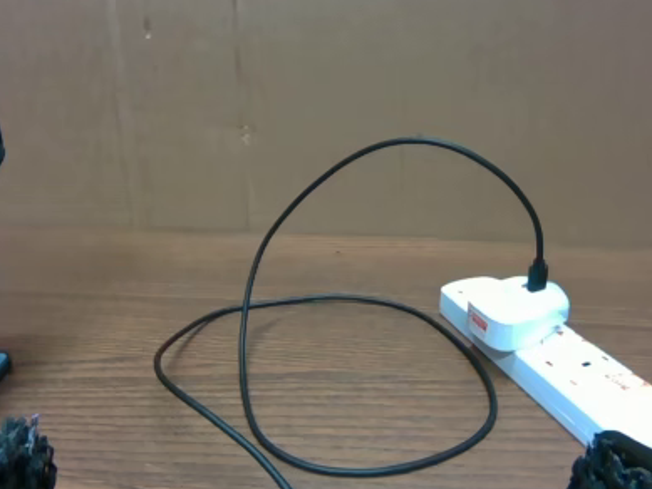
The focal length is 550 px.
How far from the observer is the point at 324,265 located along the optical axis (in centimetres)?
56.7

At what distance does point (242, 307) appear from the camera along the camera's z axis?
488mm

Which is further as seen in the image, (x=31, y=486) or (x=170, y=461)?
(x=170, y=461)

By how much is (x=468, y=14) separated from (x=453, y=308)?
295 millimetres

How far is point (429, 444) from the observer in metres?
0.34

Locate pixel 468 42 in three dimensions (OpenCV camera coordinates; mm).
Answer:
(142, -201, 545)

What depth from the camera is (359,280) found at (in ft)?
1.75

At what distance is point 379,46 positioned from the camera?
557mm

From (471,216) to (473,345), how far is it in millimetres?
222

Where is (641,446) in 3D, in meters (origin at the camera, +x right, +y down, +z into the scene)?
(0.049, 0.031, 0.083)

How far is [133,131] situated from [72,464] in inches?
15.92

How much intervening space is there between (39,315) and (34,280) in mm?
77

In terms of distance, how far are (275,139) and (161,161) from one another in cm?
13.9

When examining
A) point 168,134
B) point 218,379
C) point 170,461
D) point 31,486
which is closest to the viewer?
point 31,486

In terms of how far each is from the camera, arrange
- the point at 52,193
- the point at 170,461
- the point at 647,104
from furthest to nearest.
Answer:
the point at 52,193 → the point at 647,104 → the point at 170,461

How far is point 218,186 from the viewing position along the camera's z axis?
0.64 metres

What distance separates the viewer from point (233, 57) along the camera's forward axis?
1.900ft

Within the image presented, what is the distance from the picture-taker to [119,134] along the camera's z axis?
628 mm

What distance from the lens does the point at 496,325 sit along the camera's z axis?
378 millimetres

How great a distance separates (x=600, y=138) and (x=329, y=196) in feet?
0.96

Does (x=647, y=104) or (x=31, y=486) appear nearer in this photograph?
(x=31, y=486)

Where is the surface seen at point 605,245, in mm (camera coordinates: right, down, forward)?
(313, 1, 606)
